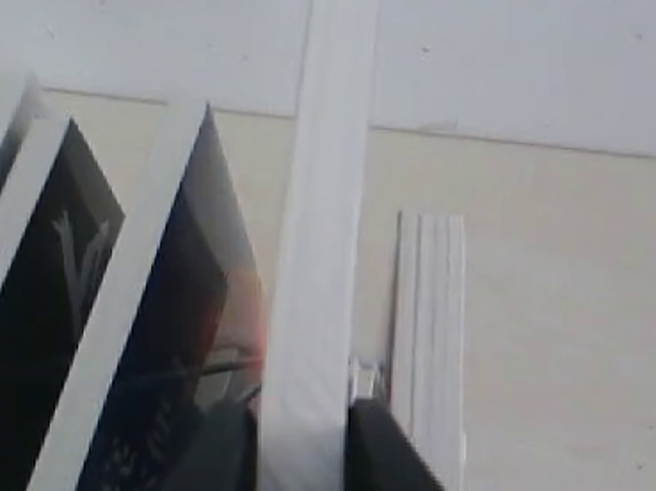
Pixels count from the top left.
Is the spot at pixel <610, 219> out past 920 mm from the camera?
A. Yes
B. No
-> B. No
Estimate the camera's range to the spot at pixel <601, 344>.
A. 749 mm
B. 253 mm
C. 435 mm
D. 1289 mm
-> C. 435 mm
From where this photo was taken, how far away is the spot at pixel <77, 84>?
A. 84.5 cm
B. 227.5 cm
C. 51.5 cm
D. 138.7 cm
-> C. 51.5 cm
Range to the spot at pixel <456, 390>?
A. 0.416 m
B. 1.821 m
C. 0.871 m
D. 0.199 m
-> D. 0.199 m
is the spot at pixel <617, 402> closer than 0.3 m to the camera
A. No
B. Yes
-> A. No
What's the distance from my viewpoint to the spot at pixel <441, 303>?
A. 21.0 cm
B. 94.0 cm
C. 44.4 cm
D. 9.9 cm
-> A. 21.0 cm
